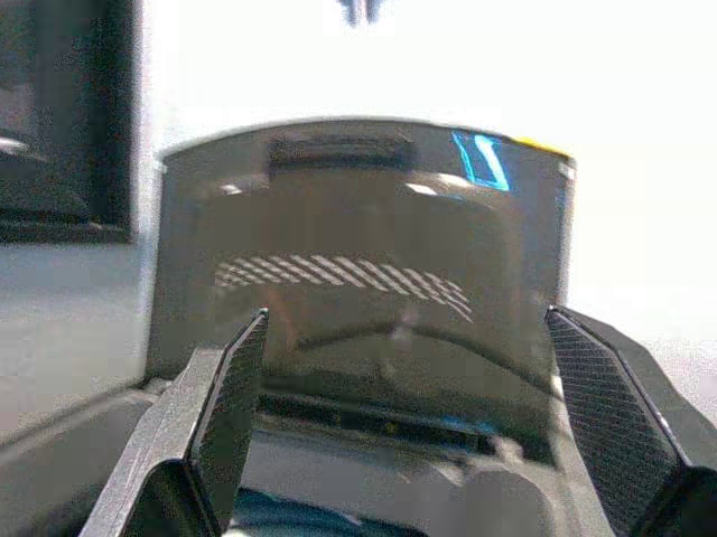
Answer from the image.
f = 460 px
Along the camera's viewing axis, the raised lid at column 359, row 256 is 444 mm out.
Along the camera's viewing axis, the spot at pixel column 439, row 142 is 421 mm out.
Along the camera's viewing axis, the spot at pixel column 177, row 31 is 712 mm out.
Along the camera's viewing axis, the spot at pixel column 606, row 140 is 513 mm out.
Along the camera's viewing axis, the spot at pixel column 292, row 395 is 463 mm out.
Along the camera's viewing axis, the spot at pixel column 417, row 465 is 377 mm out.
